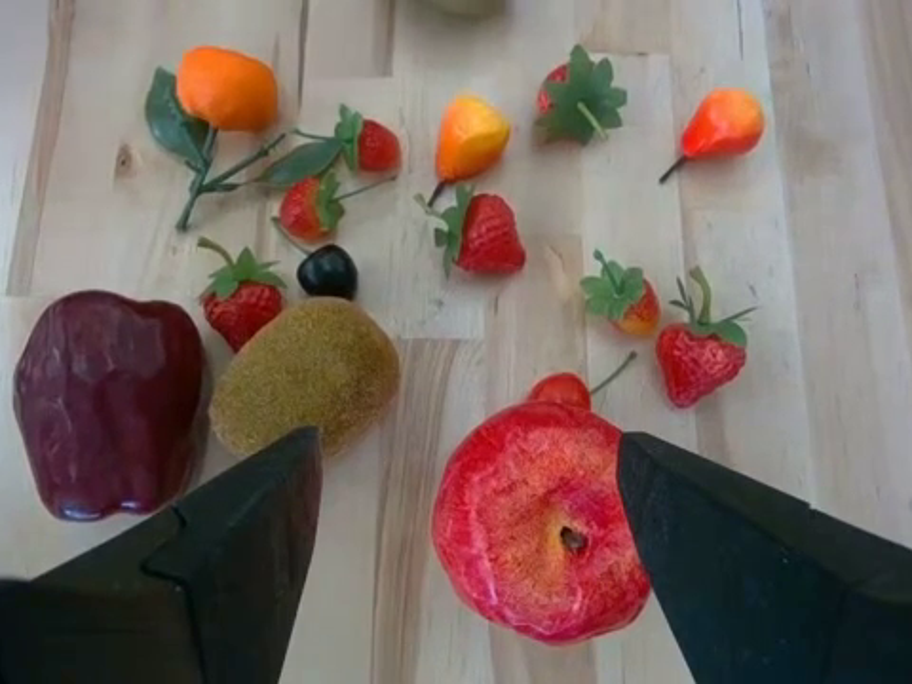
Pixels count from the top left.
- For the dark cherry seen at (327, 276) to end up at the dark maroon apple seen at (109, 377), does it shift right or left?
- Left.
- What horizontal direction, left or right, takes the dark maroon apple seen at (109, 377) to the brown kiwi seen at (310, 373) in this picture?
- Right.
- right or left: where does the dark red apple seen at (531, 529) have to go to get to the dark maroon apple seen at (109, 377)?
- Left.
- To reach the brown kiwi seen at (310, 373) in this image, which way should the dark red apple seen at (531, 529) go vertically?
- Up.
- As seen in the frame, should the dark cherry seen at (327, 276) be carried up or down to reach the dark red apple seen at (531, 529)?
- Down.
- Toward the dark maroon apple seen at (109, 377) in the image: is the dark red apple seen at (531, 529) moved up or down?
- Up.
